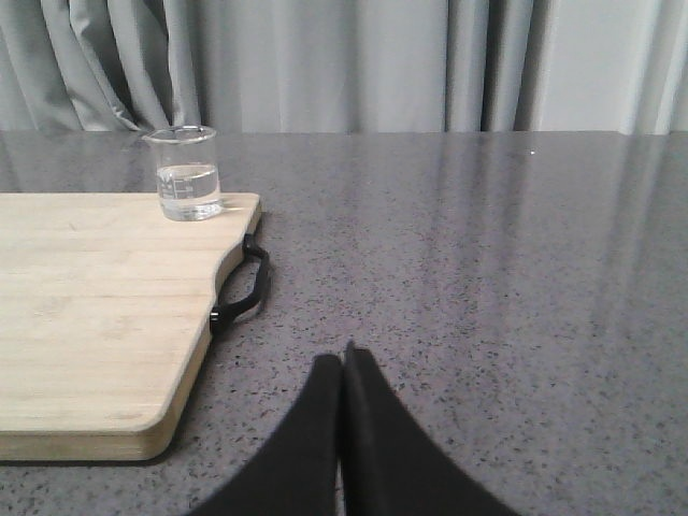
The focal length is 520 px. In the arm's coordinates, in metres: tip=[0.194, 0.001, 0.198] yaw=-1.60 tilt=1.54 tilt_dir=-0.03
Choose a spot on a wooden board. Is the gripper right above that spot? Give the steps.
Wooden board: at (111, 285)
Going straight down, the gripper lands: below the picture
Offset right in the picture ≈ -0.134 m
Offset up in the picture ≈ 0.174 m
Picture right, in the arm's axes = (cos(yaw), sin(yaw)) = (cos(-1.60), sin(-1.60)) = (-0.029, -1.000)
Picture up, in the arm's axes = (-sin(yaw), cos(yaw)) = (1.000, -0.029)
Move = offset right × picture right + offset up × picture up = -0.134 × (-0.029, -1.000) + 0.174 × (1.000, -0.029) = (0.178, 0.129) m
Goal = tip + move = (0.194, 0.001) + (0.178, 0.129) = (0.372, 0.130) m
Length of the move = √(0.178² + 0.129²) = 0.220 m
Lined up (within 0.02 m)? 0.220 ≥ 0.02, so no
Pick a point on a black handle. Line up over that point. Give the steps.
Black handle: at (223, 314)
Going straight down, the gripper lands: below the picture
Offset right in the picture ≈ -0.067 m
Offset up in the picture ≈ 0.149 m
Picture right, in the arm's axes = (cos(yaw), sin(yaw)) = (cos(-1.60), sin(-1.60)) = (-0.029, -1.000)
Picture up, in the arm's axes = (-sin(yaw), cos(yaw)) = (1.000, -0.029)
Move = offset right × picture right + offset up × picture up = -0.067 × (-0.029, -1.000) + 0.149 × (1.000, -0.029) = (0.151, 0.063) m
Goal = tip + move = (0.194, 0.001) + (0.151, 0.063) = (0.345, 0.064) m
Length of the move = √(0.151² + 0.063²) = 0.164 m
Lined up before moving (within 0.02 m)? 0.164 ≥ 0.02, so no
